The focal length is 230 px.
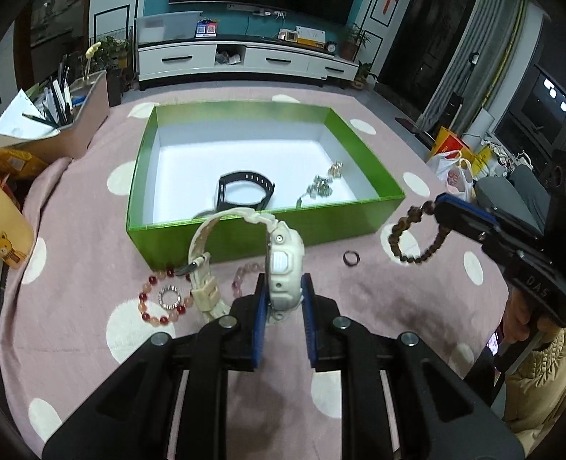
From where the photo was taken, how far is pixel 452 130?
4.879ft

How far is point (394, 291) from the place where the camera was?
23.7 cm

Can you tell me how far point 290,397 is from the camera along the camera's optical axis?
0.154 meters

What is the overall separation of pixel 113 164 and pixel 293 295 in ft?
1.052

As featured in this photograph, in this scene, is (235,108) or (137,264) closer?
(137,264)

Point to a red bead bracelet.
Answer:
(152, 305)

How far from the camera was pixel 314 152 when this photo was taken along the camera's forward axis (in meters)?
0.355

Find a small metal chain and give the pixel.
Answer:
(320, 183)

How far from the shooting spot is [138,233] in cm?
13.7

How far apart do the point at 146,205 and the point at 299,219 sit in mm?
152

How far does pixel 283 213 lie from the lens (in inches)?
6.84

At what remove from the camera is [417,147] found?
62.82 inches

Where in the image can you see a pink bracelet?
[240,276]

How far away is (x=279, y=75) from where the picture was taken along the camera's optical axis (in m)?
1.634

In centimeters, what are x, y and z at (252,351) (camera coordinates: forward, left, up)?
(7.0, 1.1, -4.3)

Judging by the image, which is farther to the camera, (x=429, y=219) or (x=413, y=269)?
(x=429, y=219)

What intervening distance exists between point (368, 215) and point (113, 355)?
0.955 ft

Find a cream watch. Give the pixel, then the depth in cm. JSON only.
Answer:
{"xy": [283, 261], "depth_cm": 9.4}

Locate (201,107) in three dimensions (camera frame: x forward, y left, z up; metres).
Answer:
(0.258, 0.111, 0.166)

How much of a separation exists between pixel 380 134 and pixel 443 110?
1911mm

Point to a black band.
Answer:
(245, 190)

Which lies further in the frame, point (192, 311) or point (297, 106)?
point (297, 106)

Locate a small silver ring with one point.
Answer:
[168, 296]
